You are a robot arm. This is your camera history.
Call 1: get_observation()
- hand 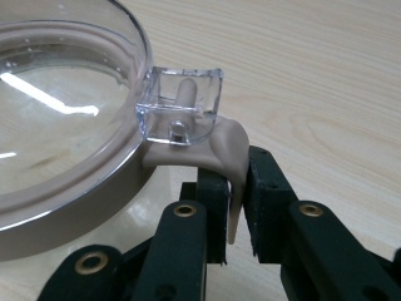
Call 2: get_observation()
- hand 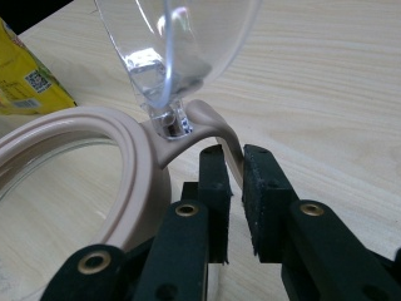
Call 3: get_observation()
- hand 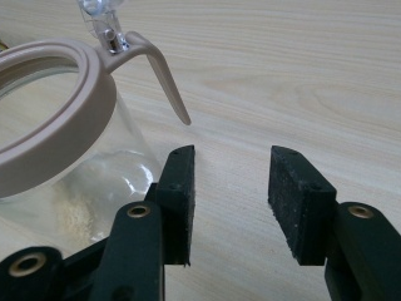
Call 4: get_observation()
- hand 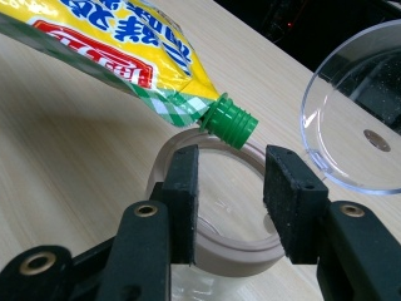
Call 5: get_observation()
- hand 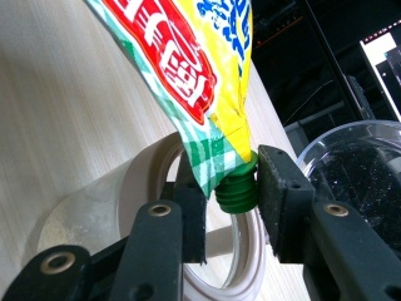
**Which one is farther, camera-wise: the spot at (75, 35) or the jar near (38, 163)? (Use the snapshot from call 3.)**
I think the spot at (75, 35).

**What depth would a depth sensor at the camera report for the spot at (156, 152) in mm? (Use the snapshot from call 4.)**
Somewhere near 257 millimeters.

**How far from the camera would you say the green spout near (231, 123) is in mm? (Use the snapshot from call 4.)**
It's 113 millimeters away.

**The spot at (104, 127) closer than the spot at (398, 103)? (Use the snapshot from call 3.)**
Yes.

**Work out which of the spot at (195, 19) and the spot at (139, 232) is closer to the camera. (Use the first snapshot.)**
The spot at (139, 232) is the nearer one.

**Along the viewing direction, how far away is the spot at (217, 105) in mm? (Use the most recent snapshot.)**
I'd estimate 91 millimeters.

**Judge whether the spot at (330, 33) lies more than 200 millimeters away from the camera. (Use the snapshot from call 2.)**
Yes.

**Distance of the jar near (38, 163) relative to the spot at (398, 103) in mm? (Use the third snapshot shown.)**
Just about 219 millimeters.

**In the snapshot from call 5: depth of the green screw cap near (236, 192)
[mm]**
I'd say 89 millimeters.

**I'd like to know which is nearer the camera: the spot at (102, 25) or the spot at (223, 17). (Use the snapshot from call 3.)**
The spot at (102, 25), I think.

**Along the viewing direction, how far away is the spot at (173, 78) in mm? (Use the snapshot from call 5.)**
Depth: 63 millimeters.

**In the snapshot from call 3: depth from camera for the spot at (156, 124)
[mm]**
Around 217 millimeters.

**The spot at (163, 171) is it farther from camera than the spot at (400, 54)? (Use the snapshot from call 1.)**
No.

